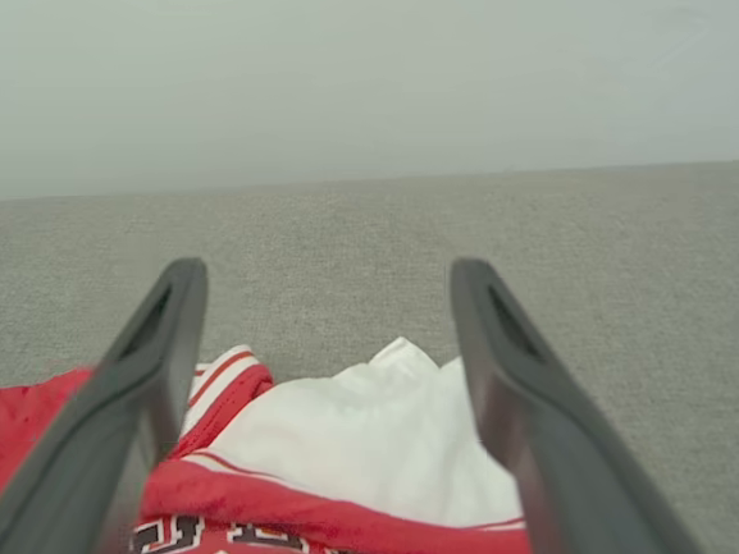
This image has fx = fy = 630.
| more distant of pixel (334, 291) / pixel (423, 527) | Pixel (334, 291) |
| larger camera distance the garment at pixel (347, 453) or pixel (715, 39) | Pixel (715, 39) |
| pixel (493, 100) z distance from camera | 61.1 cm |
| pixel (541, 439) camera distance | 7.9 cm |
